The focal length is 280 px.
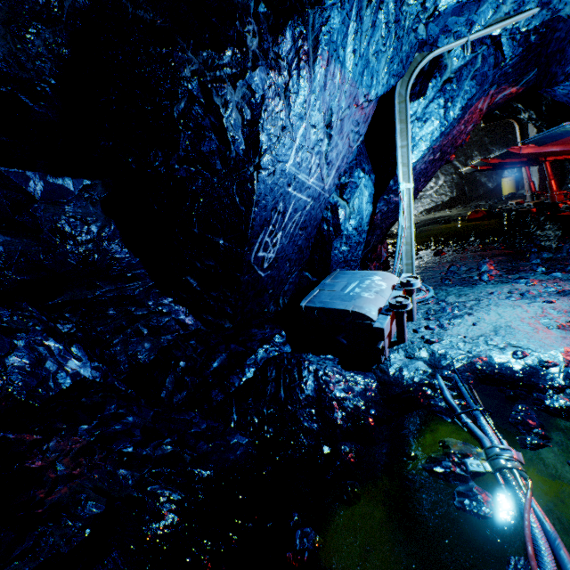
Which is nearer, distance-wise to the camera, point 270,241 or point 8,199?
point 8,199

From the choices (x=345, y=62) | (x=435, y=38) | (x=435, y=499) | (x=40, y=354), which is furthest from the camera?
(x=435, y=38)

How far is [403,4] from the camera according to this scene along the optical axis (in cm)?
309

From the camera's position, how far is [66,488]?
5.77 ft

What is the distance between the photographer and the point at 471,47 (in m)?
3.99

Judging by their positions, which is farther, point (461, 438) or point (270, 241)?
point (270, 241)

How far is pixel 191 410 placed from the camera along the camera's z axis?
279 cm

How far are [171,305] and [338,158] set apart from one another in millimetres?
3049

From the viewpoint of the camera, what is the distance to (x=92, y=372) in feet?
8.32

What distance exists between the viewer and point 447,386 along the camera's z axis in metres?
2.91

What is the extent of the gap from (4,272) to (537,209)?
45.1 ft

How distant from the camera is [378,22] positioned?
10.1 ft

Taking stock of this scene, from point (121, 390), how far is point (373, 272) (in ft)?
12.0

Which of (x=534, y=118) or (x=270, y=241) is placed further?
(x=534, y=118)

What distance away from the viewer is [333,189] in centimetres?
443

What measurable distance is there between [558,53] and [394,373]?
15.8 feet

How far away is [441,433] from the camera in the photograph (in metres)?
2.42

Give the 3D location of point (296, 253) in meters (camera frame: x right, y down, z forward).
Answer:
(0.18, -0.50, 4.49)

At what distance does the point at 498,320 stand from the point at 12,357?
5.07 m

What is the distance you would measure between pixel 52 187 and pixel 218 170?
52.6 inches

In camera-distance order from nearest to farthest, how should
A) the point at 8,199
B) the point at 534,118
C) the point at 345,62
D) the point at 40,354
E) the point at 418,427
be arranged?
the point at 8,199
the point at 40,354
the point at 418,427
the point at 345,62
the point at 534,118

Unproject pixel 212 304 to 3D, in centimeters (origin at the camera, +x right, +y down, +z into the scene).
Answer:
(-93, 24, 365)

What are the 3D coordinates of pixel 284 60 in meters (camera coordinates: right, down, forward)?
(0.00, -1.96, 2.49)
